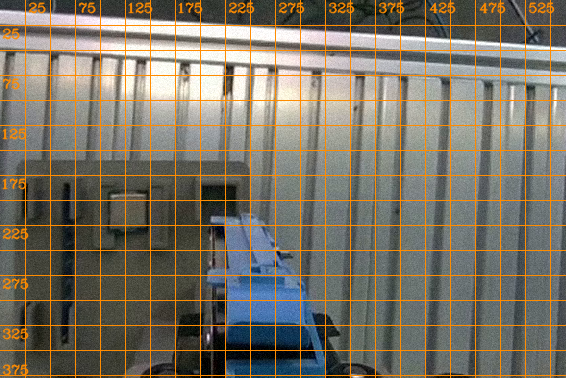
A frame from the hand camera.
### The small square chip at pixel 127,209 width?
Approximately 0.033 m.

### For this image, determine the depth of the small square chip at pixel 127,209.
0.459 m.

